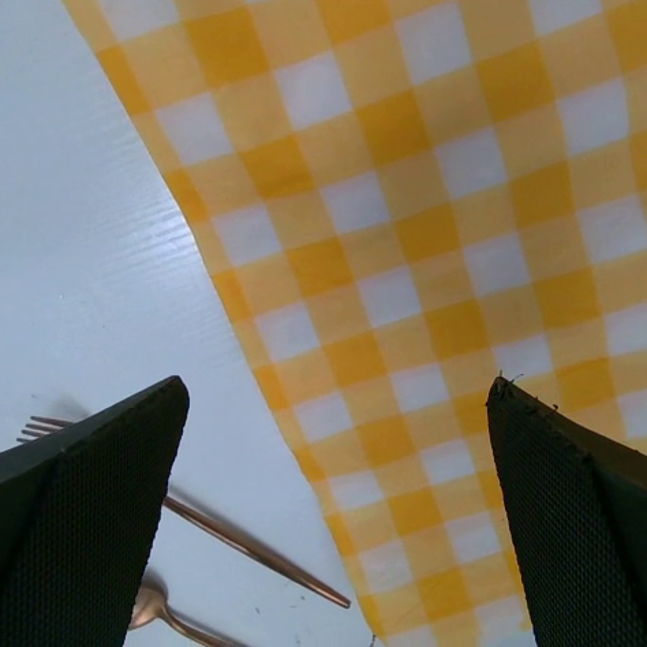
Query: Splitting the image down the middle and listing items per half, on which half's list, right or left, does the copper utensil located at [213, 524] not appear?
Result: right
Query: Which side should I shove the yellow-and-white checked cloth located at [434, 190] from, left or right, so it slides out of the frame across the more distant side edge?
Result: right
